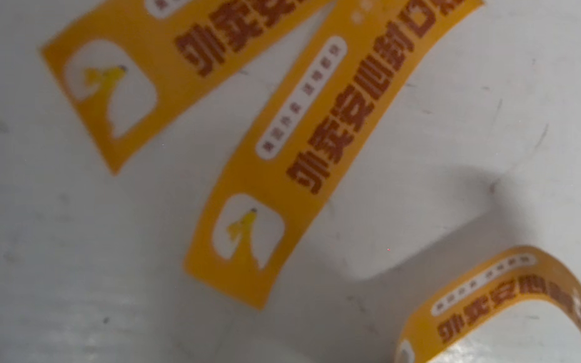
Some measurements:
Of the point at 555,327 and the point at 224,17, the camera is closer to the point at 224,17.
The depth at the curled orange label @ 503,296 is 9 cm.
As far as I can tell, the point at 407,10 is 8 cm from the camera.
The segment joining the point at 555,327 and the curled orange label @ 503,296 has a length of 2 cm.
The estimated depth of the point at 292,112 from the camera is 8 cm.
Straight-line distance, the point at 292,112 to the point at 171,130: 2 cm.
